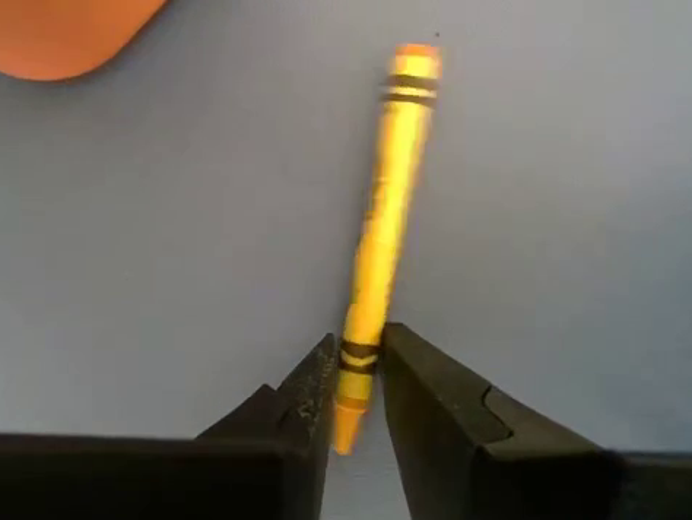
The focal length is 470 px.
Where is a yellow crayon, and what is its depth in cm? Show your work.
Position in the image: (410, 86)
Edges: (334, 443), (421, 45)
Size in the image = √((421 - 334)² + (443 - 45)²) = 407 px
True size ≈ 8.7 cm
Distance from the camera = focal length × true size / size in the image = 470 × 8.7 / 407 = 10.0 cm
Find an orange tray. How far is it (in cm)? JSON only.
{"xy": [37, 38], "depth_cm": 8.7}
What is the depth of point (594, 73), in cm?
11.2
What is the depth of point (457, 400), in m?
0.070
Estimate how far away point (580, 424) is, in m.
0.105
